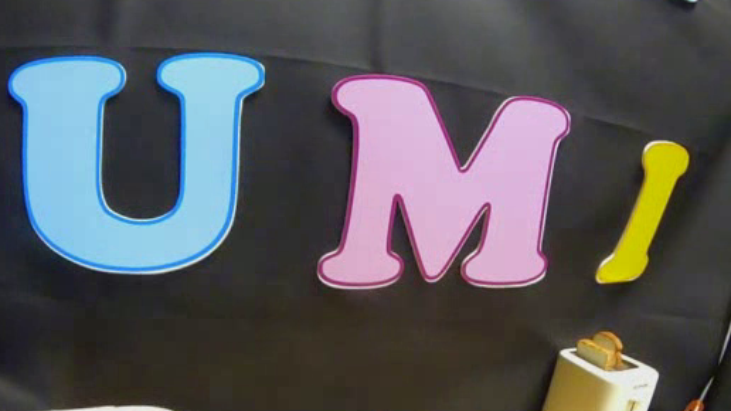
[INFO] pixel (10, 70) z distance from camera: 0.436 m.
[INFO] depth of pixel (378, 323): 0.638 m.
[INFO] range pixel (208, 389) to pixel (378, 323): 0.280 m.
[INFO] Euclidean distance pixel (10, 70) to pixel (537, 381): 1.013 m.
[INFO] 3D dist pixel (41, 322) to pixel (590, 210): 0.861 m.
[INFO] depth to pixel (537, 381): 0.740 m.
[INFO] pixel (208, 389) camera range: 0.603 m.
